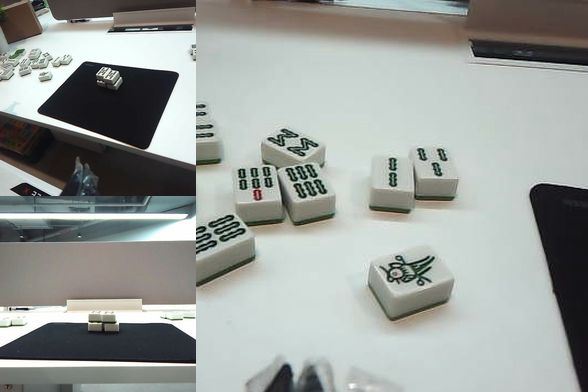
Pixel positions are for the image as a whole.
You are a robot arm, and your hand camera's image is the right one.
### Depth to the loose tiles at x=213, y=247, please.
About 12.1 inches

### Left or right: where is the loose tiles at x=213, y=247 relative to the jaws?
Left

